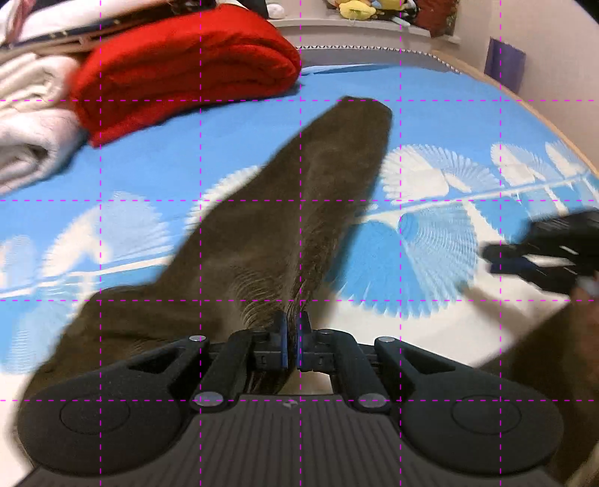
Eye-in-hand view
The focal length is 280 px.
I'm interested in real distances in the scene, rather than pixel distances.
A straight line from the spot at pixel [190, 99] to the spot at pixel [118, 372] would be 657 millimetres long.
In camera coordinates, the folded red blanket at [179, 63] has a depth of 459 millimetres.
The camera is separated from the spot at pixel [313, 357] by 101 millimetres.
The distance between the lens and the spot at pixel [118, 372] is 64 millimetres.
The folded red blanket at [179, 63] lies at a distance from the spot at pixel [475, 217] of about 658 millimetres.
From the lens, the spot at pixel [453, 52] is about 984 millimetres away.
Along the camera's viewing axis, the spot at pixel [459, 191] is 456 millimetres out.
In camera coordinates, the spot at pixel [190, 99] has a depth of 556 millimetres.
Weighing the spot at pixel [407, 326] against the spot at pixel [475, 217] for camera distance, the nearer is the spot at pixel [407, 326].
